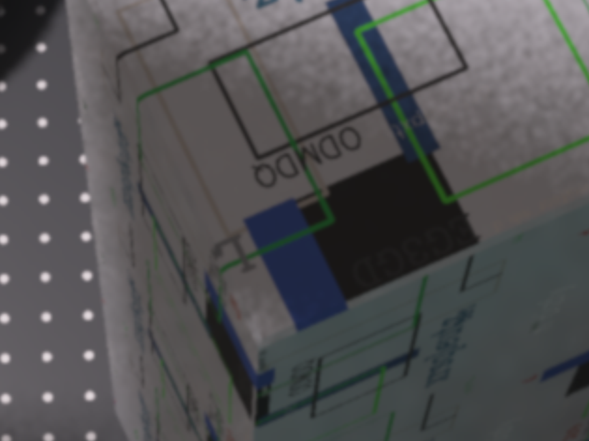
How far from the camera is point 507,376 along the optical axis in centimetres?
38.4

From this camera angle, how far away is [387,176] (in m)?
0.320

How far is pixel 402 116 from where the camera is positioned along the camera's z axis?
32.2 centimetres

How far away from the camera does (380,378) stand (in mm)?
352

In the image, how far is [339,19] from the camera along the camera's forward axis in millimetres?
326
